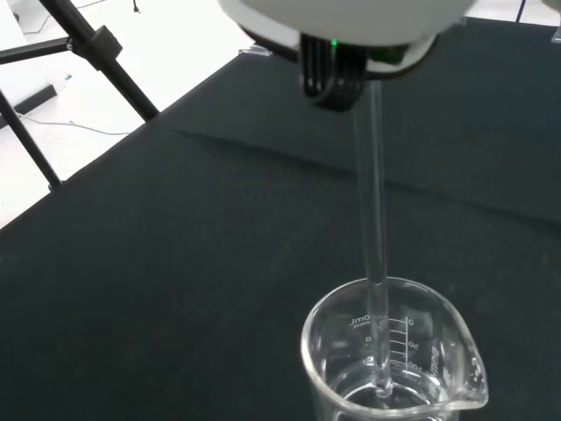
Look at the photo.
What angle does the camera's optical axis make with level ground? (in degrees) 41
